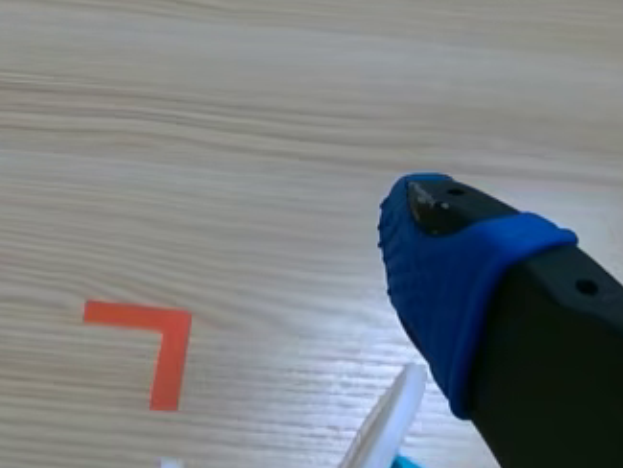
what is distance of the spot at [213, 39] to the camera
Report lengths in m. 0.373 m.
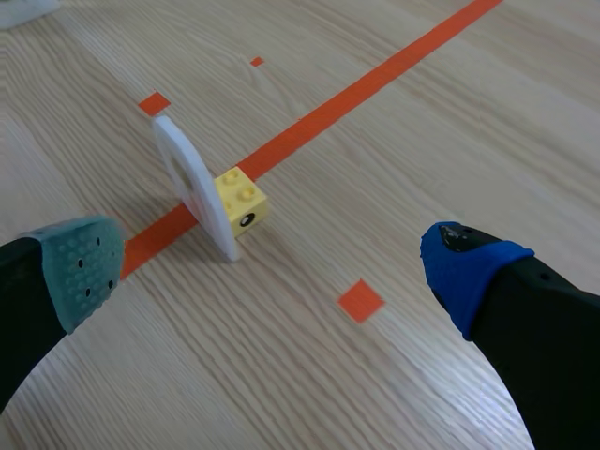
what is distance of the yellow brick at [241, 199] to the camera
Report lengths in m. 0.213 m.
